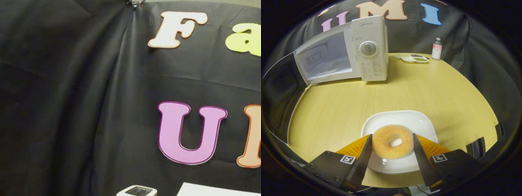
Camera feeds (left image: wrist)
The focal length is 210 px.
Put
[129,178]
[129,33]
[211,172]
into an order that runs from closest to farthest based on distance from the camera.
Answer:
1. [211,172]
2. [129,178]
3. [129,33]

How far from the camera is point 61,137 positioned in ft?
2.71

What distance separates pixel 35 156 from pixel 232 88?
0.86 m

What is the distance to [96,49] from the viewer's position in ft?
3.28

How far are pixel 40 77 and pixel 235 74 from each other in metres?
0.81

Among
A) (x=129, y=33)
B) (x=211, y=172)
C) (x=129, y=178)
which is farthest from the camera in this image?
(x=129, y=33)

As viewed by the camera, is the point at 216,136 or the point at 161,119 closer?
the point at 216,136

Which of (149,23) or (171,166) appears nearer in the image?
(171,166)

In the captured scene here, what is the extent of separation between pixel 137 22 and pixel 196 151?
2.804 ft

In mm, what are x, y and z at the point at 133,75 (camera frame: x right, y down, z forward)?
(8, -124, 1021)

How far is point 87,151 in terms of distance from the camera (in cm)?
94.6

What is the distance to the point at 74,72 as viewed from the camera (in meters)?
0.88

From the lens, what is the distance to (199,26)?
994 millimetres

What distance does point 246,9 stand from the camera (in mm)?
934

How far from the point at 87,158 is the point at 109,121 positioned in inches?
8.87

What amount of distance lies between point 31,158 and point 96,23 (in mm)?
717

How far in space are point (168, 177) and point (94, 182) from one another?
38.0 centimetres

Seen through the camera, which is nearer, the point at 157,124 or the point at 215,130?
the point at 215,130

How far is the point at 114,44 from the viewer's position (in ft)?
3.51

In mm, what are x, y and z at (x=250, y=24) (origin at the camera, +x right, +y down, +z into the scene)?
(557, -479, 897)

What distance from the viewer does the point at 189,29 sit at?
3.328 feet

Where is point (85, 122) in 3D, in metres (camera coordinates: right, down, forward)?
(-0.208, 0.116, 0.940)

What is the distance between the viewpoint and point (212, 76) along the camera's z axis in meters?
0.89
